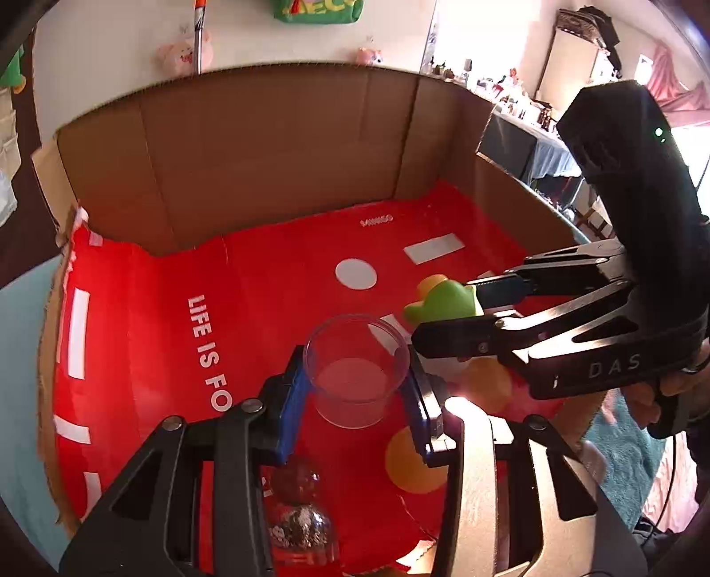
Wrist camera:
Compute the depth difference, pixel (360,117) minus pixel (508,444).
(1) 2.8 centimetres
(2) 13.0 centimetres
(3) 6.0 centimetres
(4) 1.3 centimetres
(2)
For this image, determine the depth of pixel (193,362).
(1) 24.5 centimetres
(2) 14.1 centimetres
(2)
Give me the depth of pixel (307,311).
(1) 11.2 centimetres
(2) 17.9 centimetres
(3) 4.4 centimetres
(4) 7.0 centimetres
(2)
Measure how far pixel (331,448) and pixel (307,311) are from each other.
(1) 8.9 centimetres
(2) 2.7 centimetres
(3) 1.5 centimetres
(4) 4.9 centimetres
(1)
